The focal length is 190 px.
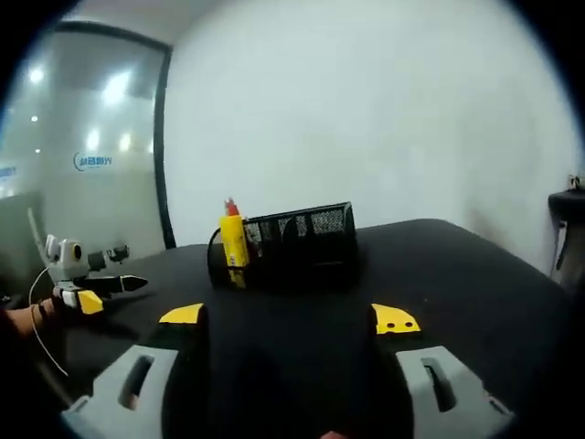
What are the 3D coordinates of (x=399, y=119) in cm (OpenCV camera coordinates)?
(34.4, -31.4, 47.8)

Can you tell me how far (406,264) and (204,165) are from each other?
855 mm

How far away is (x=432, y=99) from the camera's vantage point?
1.330 feet

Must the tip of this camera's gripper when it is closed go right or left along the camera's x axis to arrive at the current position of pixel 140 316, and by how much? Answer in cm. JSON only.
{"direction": "left", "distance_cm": 17.1}

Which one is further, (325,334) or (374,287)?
(374,287)

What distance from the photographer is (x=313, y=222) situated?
0.30 meters

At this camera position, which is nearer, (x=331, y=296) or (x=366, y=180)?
(x=331, y=296)

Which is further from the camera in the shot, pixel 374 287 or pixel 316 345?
pixel 374 287

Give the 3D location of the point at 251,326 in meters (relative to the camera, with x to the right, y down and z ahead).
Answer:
(-0.028, 0.080, 0.126)

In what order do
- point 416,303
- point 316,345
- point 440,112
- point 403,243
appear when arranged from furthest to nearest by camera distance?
point 440,112
point 403,243
point 416,303
point 316,345

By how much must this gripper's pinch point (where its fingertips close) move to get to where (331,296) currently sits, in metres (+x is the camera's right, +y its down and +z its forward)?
(0.036, 0.034, 0.081)

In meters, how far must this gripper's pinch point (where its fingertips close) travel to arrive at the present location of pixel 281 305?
0.04

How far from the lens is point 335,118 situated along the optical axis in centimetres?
56.3

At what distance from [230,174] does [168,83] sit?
95.0cm

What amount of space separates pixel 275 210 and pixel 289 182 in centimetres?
11.4

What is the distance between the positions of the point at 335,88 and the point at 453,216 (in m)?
0.58

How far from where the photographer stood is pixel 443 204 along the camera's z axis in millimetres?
466

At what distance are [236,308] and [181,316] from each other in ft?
0.29

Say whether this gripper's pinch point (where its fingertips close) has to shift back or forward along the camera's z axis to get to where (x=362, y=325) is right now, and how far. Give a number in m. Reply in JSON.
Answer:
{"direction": "back", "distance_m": 0.023}

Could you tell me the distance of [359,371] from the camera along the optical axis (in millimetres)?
66

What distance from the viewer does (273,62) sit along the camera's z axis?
0.60 metres

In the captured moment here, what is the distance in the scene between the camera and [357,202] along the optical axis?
583 millimetres

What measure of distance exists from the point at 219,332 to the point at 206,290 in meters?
0.10

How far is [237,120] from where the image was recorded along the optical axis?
70.3 centimetres

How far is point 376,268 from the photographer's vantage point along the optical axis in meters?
0.26

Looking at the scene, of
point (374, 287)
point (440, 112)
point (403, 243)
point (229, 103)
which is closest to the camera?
point (374, 287)

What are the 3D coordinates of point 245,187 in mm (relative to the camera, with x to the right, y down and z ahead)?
(-174, -122, 732)
